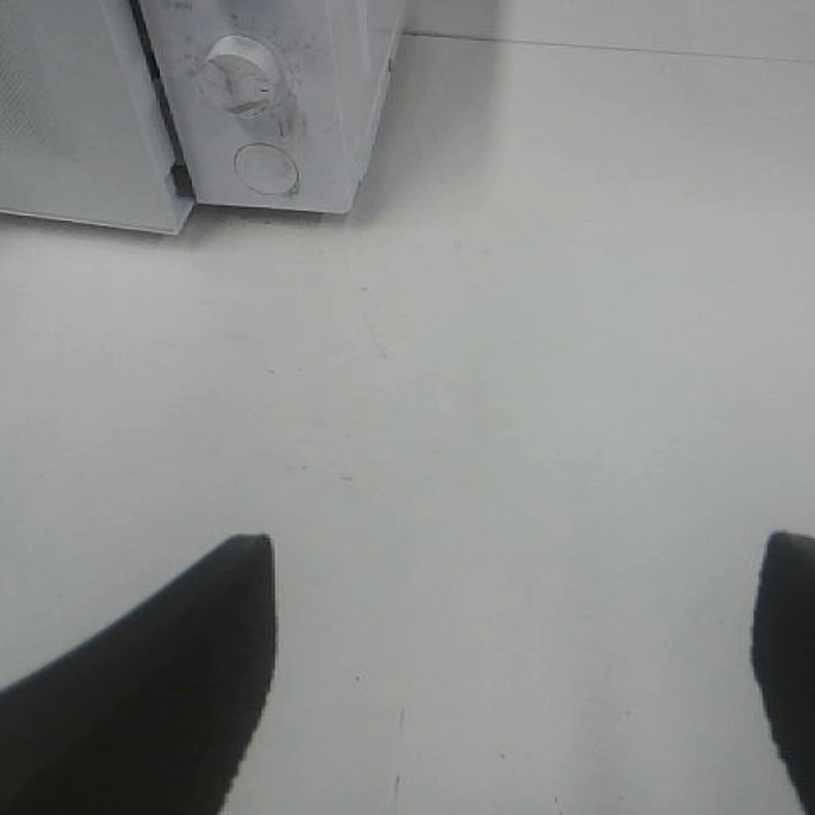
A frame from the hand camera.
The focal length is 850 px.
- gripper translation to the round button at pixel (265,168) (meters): 0.14 to the left; 0.01 up; 0.40 forward
